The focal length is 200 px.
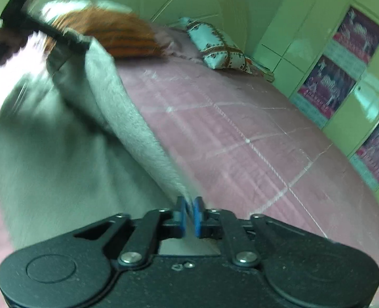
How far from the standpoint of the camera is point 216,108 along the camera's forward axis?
549mm

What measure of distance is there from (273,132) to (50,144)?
612mm

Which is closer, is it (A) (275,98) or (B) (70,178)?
(B) (70,178)

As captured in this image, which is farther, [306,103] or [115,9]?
[306,103]

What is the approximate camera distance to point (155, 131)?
38.6cm

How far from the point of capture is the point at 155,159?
16.9 centimetres

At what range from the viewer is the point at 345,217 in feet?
1.495

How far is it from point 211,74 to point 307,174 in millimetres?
527

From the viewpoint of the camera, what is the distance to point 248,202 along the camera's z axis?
0.348 meters

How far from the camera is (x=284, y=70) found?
1558mm

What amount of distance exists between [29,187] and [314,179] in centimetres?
68.1

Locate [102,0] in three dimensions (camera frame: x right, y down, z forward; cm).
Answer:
(-43.0, -75.8, 67.6)

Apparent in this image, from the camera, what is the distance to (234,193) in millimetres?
353

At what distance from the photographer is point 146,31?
58.5cm

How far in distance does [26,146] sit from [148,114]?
26.2 centimetres

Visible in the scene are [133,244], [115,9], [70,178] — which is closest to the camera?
[133,244]

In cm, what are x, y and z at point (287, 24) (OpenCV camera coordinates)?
(91.6, -121.7, 138.0)
